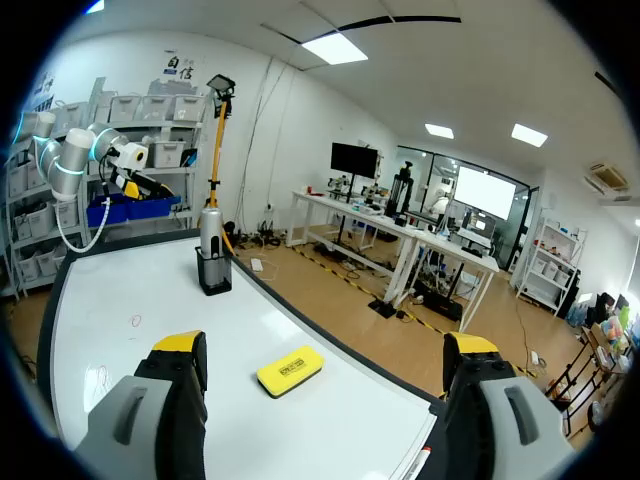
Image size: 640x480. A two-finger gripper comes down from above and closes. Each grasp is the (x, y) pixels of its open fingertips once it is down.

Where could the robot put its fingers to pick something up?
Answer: [[280, 356], [305, 392]]

